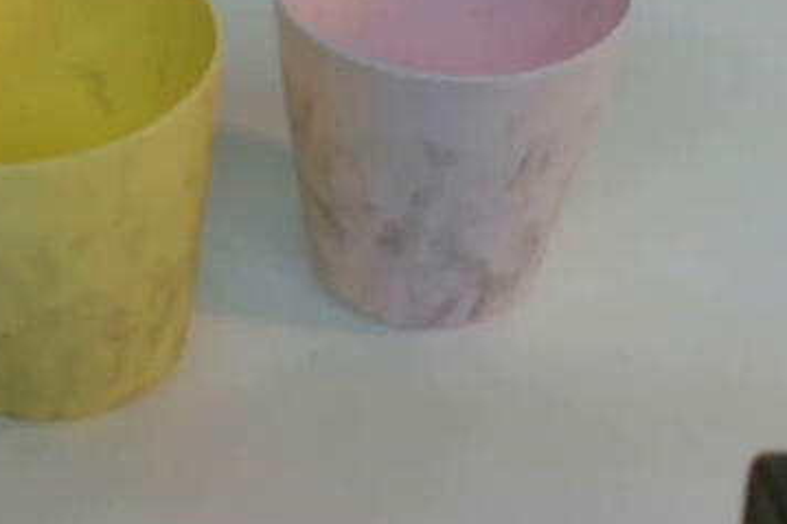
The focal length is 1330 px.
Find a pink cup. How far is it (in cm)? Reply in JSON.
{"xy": [448, 97], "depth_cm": 25.2}
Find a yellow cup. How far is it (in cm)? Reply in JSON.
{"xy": [18, 176], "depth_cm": 22.5}
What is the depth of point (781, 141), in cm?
37.5
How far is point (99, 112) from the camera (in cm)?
29.8
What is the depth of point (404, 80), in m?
0.249
